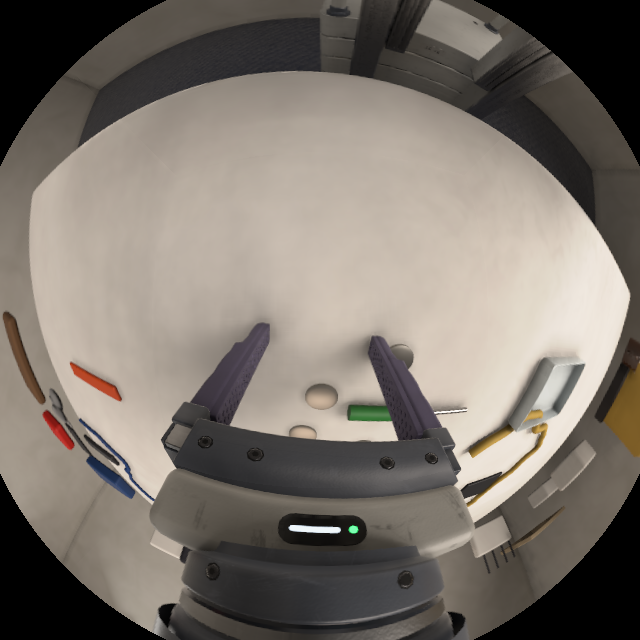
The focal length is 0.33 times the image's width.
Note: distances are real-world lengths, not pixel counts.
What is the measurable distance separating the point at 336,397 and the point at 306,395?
0.027 meters

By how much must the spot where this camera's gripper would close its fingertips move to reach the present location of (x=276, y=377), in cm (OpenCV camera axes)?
(-3.8, 3.5, 1.4)

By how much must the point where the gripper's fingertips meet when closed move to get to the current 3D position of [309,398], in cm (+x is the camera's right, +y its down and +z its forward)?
(-1.0, 5.6, 1.7)

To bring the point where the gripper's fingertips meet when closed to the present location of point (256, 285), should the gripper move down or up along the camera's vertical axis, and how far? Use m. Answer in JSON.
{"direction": "up", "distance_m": 0.041}

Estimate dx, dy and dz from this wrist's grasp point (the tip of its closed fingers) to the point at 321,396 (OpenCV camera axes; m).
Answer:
(0.001, 0.053, 0.016)

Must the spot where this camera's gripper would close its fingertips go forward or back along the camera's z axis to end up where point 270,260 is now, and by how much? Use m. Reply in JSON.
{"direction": "back", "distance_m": 0.021}

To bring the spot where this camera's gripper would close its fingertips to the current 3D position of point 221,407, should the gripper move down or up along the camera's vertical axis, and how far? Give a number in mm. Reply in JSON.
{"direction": "down", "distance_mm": 20}

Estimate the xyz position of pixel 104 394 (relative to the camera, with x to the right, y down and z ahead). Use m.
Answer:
(-0.364, 0.126, 0.213)

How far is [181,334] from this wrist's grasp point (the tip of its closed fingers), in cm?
12.8

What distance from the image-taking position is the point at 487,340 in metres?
0.168

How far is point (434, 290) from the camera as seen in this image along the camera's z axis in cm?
15.2

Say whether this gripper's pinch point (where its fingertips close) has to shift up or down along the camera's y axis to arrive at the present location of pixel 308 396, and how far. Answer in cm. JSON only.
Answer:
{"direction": "down", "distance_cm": 5.4}

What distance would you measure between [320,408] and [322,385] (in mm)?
28

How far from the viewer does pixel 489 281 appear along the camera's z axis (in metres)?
0.147

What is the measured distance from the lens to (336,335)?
16.6 centimetres

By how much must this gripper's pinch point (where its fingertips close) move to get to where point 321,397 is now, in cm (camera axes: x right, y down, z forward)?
(0.1, 5.5, 1.6)

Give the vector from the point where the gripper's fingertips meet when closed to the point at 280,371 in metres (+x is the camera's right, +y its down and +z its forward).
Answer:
(-0.034, 0.029, 0.011)

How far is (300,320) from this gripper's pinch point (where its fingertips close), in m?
0.022

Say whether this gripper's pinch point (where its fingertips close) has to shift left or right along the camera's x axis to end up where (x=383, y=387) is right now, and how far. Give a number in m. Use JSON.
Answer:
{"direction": "right", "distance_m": 0.038}

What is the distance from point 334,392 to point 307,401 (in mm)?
27
